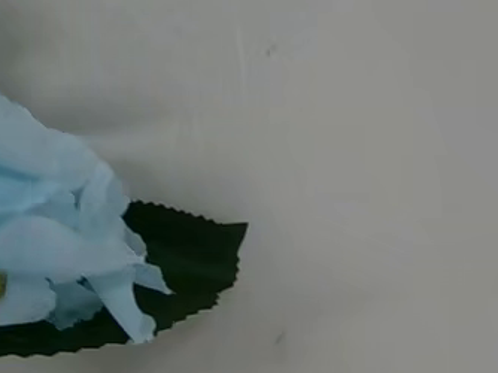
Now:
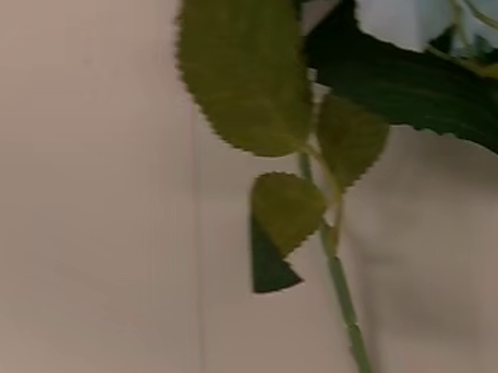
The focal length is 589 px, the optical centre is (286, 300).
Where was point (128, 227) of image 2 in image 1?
out of view
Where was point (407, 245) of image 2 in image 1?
out of view
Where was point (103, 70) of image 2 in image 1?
out of view
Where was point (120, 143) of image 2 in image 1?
out of view
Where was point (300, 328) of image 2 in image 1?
out of view
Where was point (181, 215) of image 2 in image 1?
out of view
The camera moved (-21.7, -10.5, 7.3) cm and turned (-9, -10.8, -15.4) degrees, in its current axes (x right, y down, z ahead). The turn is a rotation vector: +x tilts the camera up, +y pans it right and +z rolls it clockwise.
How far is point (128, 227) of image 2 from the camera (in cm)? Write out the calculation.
In image 1: out of view, so can't triangulate
Depth ~ 28.5 cm
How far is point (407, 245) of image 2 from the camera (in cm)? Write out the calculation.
In image 1: out of view, so can't triangulate
Depth ~ 22.8 cm
